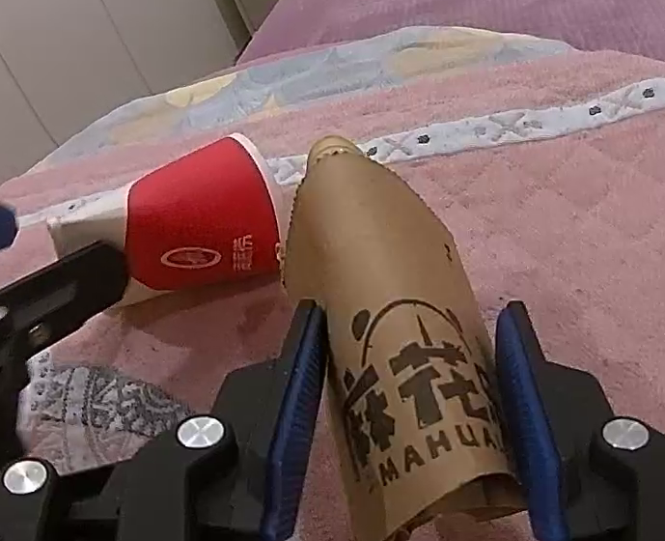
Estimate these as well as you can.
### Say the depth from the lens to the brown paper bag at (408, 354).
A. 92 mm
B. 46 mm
A. 92 mm

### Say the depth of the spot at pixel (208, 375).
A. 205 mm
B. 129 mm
A. 205 mm

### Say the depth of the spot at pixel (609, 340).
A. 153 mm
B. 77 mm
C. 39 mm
A. 153 mm

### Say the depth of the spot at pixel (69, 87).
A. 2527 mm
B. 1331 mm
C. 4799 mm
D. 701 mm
B. 1331 mm

